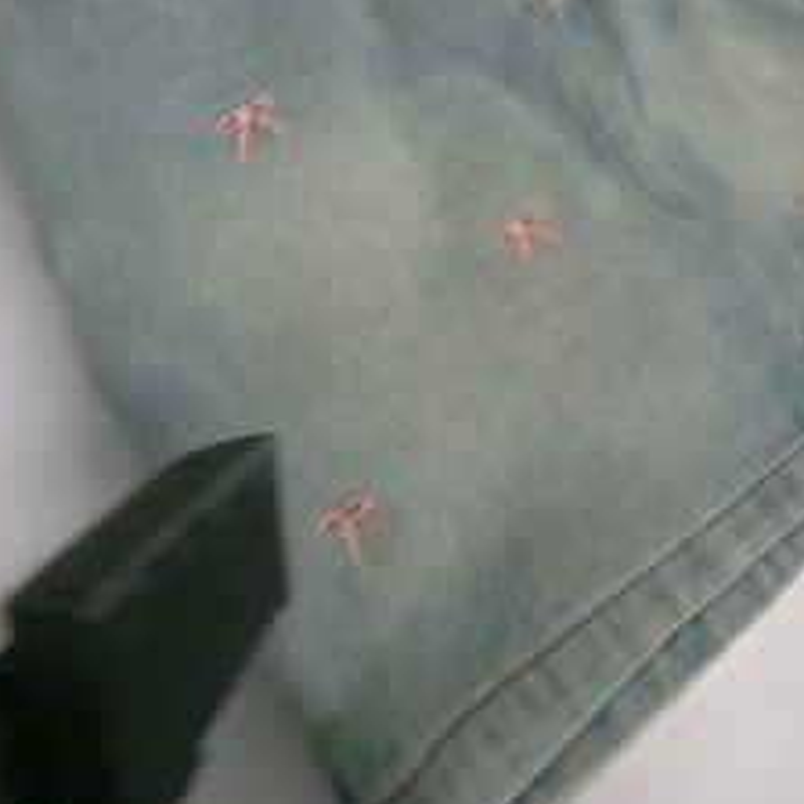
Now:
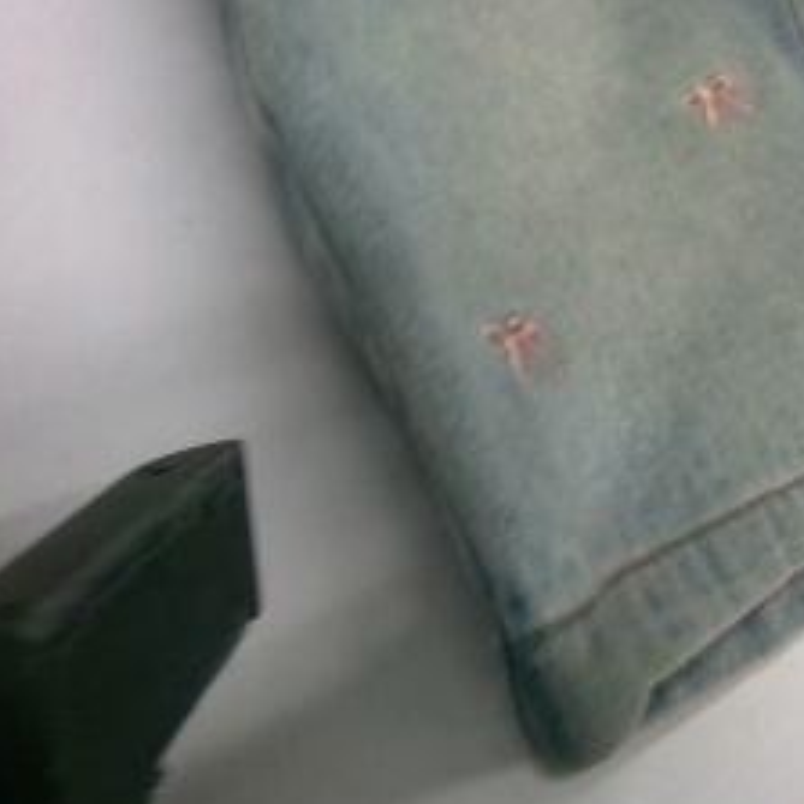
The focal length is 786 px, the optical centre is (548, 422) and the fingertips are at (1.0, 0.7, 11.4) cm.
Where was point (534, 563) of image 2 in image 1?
[369, 744]
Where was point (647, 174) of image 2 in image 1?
[471, 320]
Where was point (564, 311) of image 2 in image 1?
[400, 477]
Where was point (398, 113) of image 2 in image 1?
[228, 322]
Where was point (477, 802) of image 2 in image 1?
out of view
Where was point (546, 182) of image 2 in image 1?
[377, 348]
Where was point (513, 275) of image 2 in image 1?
[350, 454]
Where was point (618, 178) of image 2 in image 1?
[445, 328]
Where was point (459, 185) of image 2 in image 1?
[293, 376]
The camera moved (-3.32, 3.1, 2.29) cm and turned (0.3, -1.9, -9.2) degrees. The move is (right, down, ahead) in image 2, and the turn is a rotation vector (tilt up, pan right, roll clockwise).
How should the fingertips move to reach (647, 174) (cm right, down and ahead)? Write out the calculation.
Match in image 1: (471, 320)
Lens distortion: small
Without the rotation = (471, 320) rotated by (-0.3, 1.9, 9.2) degrees = (514, 316)
Shift in y = 316 - 174 = 142 px
Pixels from centre = 316 - 422 = -106 px
Depth = (focal length * move down - pixels from centre * move ahead) / shift = (786 * 3.1 - (-106) * 2.29) / 142 = (2436.6 - (-242.74)) / 142 = 2679.34 / 142 = 18.9 cm
Right of the camera = (x - centre x) * depth / focal length = (647 - 548) * 18.9 / 786 = 2.4 cm
Down from the camera = (y - centre y) * depth / focal length = (174 - 422) * 18.9 / 786 = -6.0 cm
Offset = (right, down, depth) - fingertips = (2.4, -6.0, 18.9) - (1.0, 0.7, 11.4) = (1.4, -6.7, 7.5) cm
Would closing now pinch that exact spot? no
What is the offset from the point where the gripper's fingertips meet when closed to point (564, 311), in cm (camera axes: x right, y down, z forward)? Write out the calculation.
Match in image 1: (400, 477)
Lens distortion: small
Without the rotation = (400, 477) rotated by (-0.3, 1.9, 9.2) degrees = (420, 459)
Shift in y = 459 - 311 = 148 px
Pixels from centre = 459 - 422 = 37 px
Depth = (focal length * move down - pixels from centre * move ahead) / shift = (786 * 3.1 - 37 * 2.29) / 148 = (2436.6 - 84.73) / 148 = 2351.87 / 148 = 15.9 cm
Right of the camera = (x - centre x) * depth / focal length = (564 - 548) * 15.9 / 786 = 0.3 cm
Down from the camera = (y - centre y) * depth / focal length = (311 - 422) * 15.9 / 786 = -2.2 cm
Offset = (right, down, depth) - fingertips = (0.3, -2.2, 15.9) - (1.0, 0.7, 11.4) = (-0.7, -2.9, 4.5) cm
Would closing now pinch that exact spot? no
